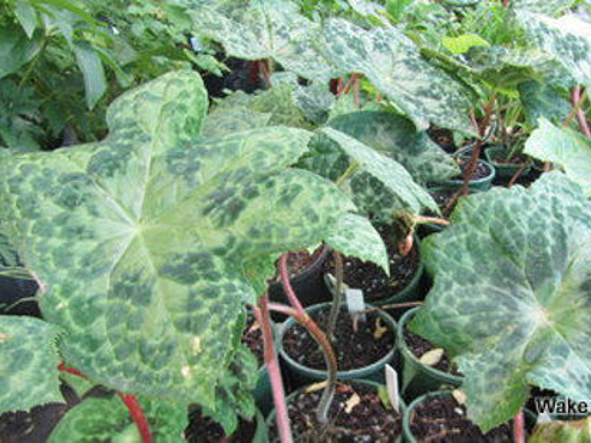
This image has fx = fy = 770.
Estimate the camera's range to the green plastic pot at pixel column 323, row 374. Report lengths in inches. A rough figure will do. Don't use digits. Thirty-three inches.
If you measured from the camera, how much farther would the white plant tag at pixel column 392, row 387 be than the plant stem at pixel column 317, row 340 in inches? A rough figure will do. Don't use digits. Four inches.
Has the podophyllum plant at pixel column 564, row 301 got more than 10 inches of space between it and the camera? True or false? True.
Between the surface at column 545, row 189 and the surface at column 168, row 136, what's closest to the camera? The surface at column 168, row 136.
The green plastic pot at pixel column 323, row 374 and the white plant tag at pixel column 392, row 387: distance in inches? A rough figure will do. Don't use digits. Four inches.
